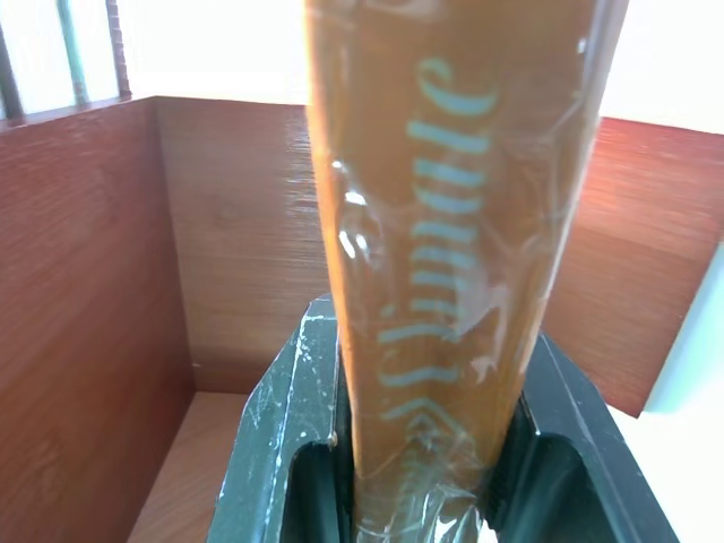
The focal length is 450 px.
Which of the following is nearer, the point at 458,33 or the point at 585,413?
the point at 458,33

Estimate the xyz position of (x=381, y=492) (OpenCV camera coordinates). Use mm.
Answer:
(3, 31, 63)

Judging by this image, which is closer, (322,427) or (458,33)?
(458,33)

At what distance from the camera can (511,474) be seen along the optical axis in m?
0.062

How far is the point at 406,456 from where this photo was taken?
0.197 ft

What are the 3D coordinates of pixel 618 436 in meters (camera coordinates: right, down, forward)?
(0.035, 0.022, 0.061)

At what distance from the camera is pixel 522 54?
39 millimetres

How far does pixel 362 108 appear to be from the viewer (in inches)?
1.67

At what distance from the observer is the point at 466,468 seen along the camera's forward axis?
0.062 m

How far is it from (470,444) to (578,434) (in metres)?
0.014

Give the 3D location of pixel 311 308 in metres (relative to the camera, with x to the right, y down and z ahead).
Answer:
(-0.009, 0.006, 0.079)

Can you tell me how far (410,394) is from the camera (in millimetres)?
56

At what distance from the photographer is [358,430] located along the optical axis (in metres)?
0.059

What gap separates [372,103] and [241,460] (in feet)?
0.152

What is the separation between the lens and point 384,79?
1.61 inches

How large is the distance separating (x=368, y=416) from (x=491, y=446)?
18 mm

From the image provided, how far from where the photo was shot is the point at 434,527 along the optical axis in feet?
0.214
